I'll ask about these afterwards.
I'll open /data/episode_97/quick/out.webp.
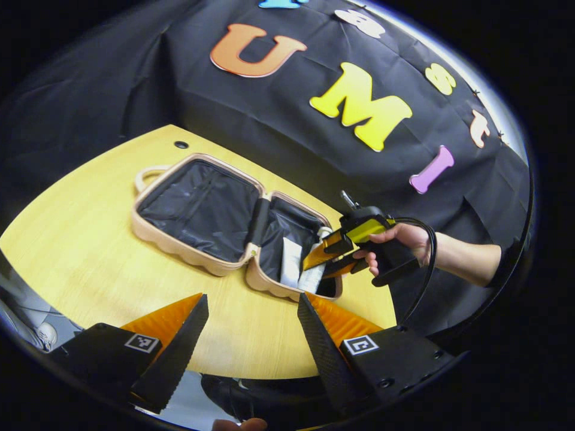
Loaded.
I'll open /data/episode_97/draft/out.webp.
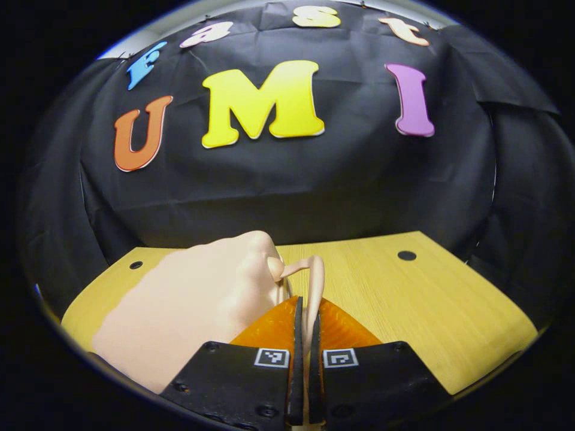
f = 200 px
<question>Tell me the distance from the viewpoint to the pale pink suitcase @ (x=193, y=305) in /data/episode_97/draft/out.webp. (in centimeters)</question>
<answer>11.8 centimeters</answer>
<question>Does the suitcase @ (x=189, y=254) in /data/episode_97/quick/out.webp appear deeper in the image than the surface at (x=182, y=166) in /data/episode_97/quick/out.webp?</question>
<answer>No</answer>
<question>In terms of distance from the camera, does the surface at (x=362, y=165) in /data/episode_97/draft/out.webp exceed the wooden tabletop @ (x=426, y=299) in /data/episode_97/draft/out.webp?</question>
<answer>Yes</answer>
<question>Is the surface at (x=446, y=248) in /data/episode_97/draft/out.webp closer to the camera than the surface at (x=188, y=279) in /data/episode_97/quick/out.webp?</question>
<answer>No</answer>
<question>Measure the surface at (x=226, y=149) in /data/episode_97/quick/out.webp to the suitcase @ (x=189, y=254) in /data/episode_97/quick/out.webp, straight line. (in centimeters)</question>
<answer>54.9 centimeters</answer>
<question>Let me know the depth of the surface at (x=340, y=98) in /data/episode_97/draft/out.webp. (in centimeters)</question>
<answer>41.1 centimeters</answer>
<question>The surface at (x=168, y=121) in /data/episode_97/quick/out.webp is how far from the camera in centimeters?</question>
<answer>55.3 centimeters</answer>
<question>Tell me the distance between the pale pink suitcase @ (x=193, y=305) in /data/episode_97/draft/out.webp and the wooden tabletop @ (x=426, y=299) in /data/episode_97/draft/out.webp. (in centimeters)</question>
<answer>41.8 centimeters</answer>
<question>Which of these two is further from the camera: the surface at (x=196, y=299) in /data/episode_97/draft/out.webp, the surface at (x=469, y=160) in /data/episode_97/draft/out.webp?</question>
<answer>The surface at (x=469, y=160) in /data/episode_97/draft/out.webp</answer>
